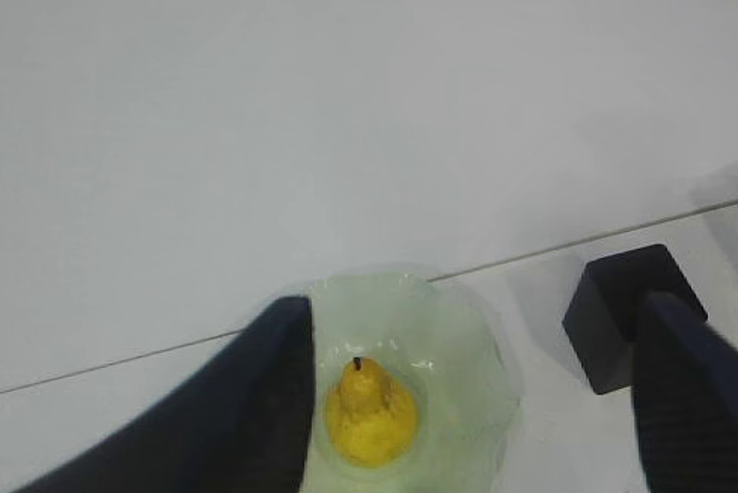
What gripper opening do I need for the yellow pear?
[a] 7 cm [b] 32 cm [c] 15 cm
a
